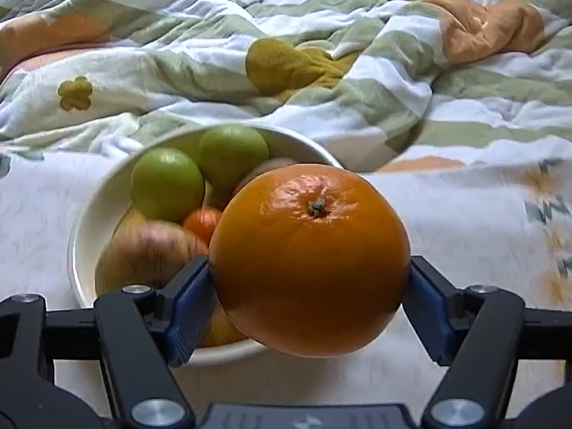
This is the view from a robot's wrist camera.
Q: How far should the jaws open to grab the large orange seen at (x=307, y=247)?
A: 4.8 centimetres.
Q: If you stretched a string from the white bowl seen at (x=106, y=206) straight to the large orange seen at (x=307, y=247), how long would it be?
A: 27.8 centimetres.
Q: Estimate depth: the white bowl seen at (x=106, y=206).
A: 34.9 centimetres.
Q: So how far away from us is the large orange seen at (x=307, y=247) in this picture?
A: 11.3 centimetres.
